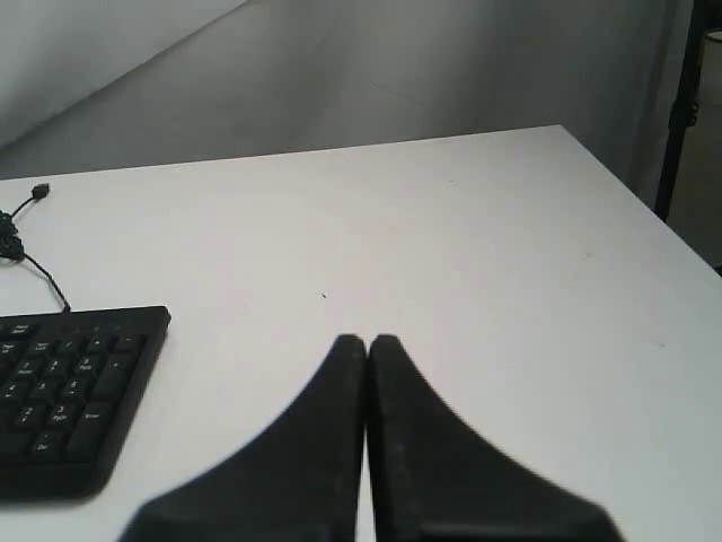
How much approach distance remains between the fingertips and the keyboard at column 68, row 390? Approx. 19.0 centimetres.
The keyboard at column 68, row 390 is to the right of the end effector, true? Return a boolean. False
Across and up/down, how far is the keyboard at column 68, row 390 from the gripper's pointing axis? Left 17.6 centimetres, down 12.6 centimetres.
